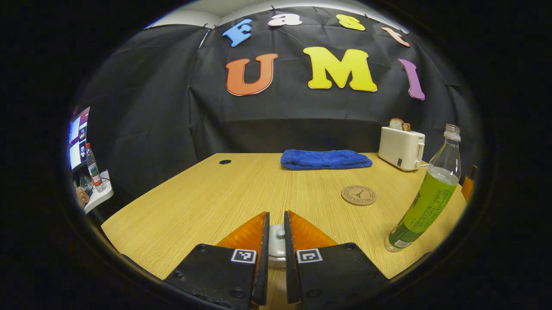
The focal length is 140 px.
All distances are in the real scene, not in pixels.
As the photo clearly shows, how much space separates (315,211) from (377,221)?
0.128 metres

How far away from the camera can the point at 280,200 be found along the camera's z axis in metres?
0.287

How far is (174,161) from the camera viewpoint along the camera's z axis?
657 millimetres

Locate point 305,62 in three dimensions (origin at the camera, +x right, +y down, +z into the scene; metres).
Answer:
(0.140, -0.516, 0.485)

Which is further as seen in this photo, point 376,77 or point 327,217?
point 376,77

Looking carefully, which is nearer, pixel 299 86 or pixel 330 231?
pixel 330 231

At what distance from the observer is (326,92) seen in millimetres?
509

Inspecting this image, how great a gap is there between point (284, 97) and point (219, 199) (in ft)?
1.745

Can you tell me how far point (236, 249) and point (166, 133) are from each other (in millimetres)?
828

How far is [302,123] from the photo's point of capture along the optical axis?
22.69 inches

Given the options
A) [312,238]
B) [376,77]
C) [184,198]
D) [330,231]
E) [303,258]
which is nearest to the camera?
[303,258]

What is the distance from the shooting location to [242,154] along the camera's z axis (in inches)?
26.88

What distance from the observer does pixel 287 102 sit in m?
0.568

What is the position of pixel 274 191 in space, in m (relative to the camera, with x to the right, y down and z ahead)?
(-0.004, 0.091, 0.328)

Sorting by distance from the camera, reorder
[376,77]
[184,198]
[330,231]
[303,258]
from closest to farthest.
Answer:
1. [303,258]
2. [330,231]
3. [184,198]
4. [376,77]

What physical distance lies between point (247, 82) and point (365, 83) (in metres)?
0.577

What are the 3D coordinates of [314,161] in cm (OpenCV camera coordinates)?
(13.0, 1.2, 46.0)

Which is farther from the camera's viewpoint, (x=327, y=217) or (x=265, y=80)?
(x=265, y=80)

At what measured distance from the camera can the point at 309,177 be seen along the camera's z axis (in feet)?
1.287

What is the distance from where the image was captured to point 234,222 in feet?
0.712

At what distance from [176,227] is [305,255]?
0.827 feet

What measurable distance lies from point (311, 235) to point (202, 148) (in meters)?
0.850

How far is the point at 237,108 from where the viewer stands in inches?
25.07
